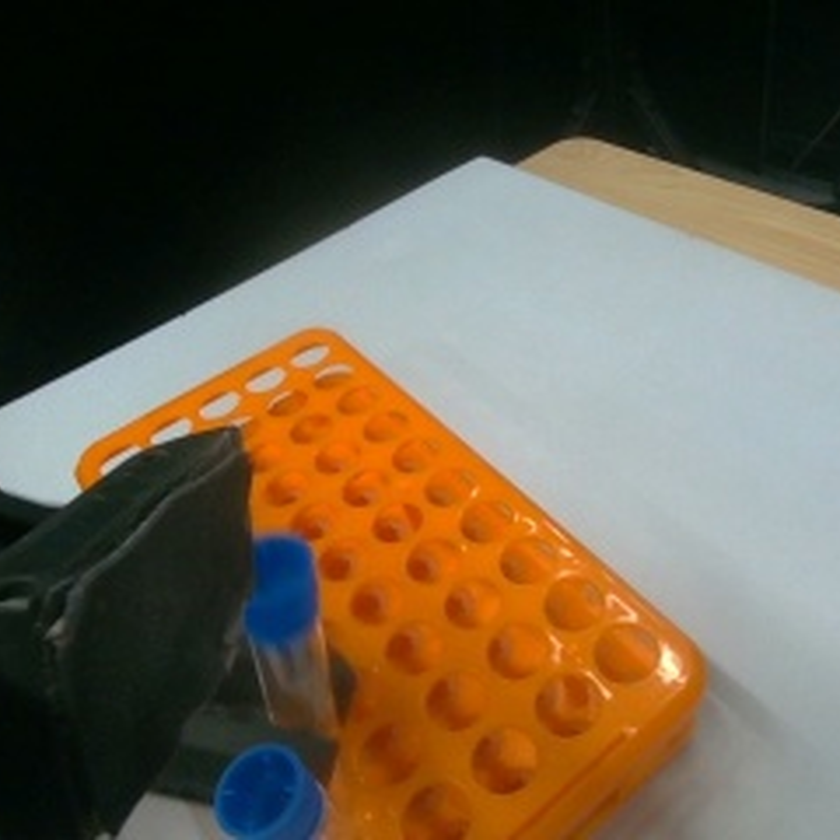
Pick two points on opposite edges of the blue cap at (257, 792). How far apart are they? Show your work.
Physical size ≈ 2.1 cm
Endpoints: (218, 792), (320, 792)
Size in the image = 320 − 218 = 102 px
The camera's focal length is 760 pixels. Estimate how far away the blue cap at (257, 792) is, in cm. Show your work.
Depth = focal length × physical size / size in the image = 760 × 2.1 / 102 = 15.6 cm
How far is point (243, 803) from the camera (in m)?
0.16
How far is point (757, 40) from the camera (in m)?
1.35
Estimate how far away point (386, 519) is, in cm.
27.2
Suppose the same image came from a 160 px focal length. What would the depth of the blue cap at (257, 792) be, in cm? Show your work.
Depth = focal length × physical size / size in the image = 160 × 2.1 / 102 = 3.3 cm
